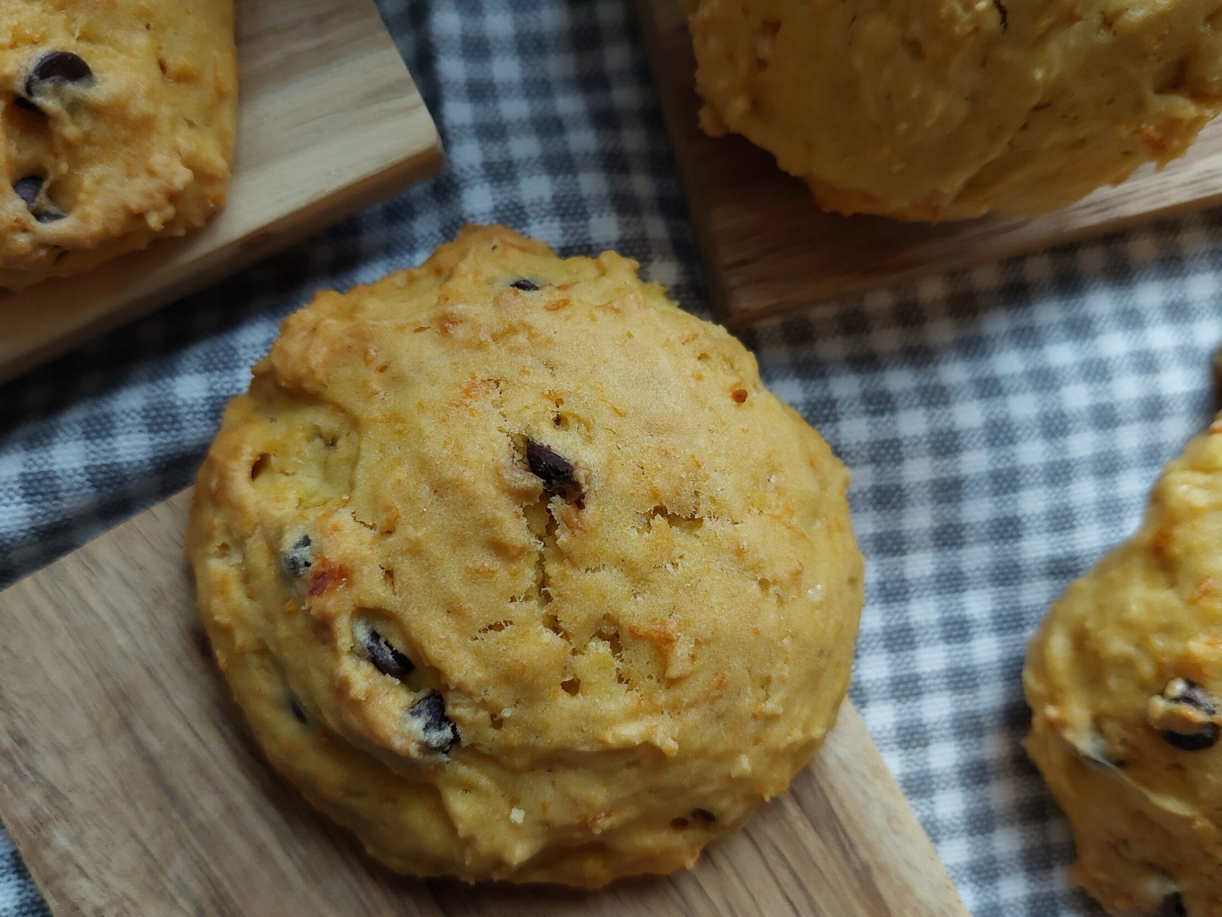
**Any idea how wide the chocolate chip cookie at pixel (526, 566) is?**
About 7.6 cm.

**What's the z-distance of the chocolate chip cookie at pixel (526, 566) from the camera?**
About 15.4 cm.

